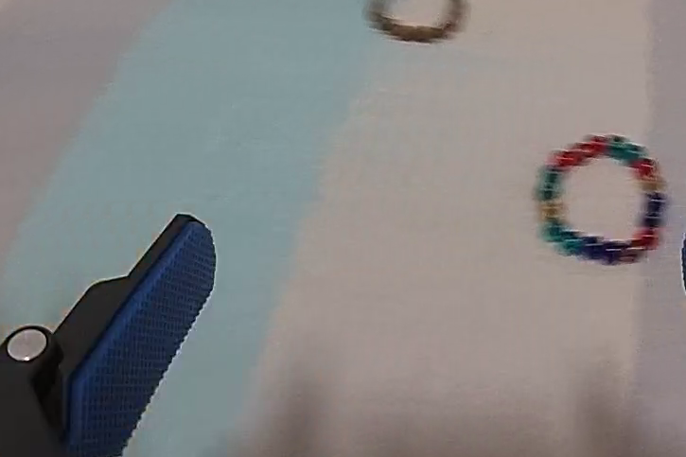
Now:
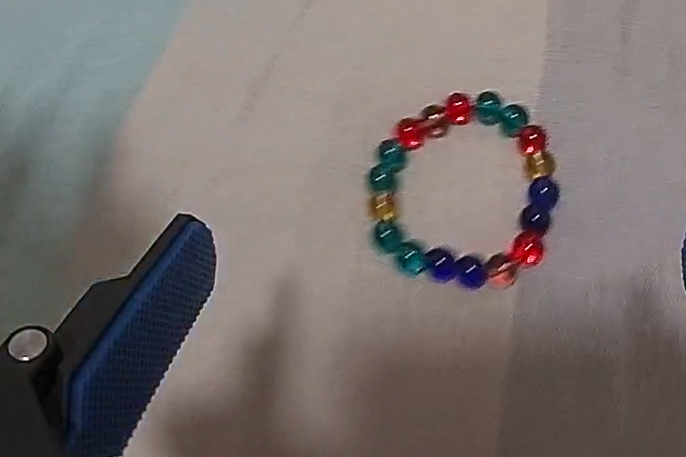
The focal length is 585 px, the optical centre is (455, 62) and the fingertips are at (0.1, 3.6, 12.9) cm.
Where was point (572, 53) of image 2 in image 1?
[666, 112]
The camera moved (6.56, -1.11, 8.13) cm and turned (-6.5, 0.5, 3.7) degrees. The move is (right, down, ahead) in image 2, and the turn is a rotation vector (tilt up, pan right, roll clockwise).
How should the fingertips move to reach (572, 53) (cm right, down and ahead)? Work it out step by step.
In image 1: (666, 112)
Lens distortion: too large to triangulate
Depth ≈ 21.2 cm
Right of the camera = (x - centre x) · depth / focal length = (572 - 455) · 21.2 / 585 = 4.2 cm
Down from the camera = (y - centre y) · depth / focal length = (53 - 62) · 21.2 / 585 = -0.3 cm
Offset = (right, down, depth) - fingertips = (4.2, -0.3, 21.2) - (0.1, 3.6, 12.9) = (4.1, -3.9, 8.3) cm
Would the fingertips close on that exact spot? no
